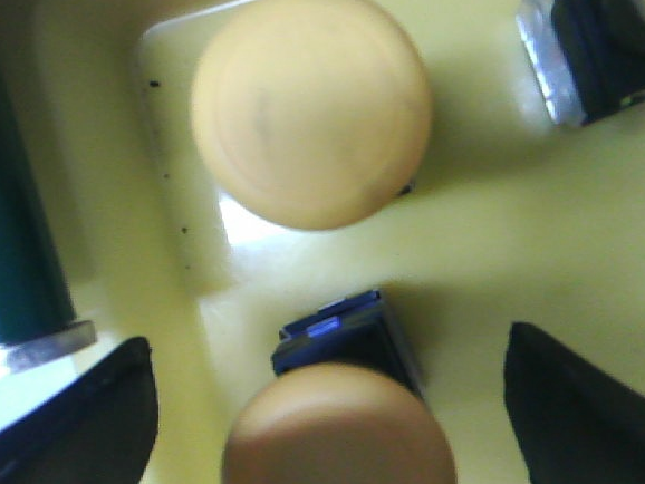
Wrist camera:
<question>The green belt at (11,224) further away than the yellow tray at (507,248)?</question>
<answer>No</answer>
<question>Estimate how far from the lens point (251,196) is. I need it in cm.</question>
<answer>Around 9 centimetres</answer>
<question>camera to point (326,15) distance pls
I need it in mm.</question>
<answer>Around 84 millimetres</answer>
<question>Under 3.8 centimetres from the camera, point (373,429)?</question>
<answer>No</answer>
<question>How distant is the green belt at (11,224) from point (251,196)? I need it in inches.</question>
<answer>Around 2 inches</answer>
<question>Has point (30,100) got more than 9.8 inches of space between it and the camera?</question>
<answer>No</answer>
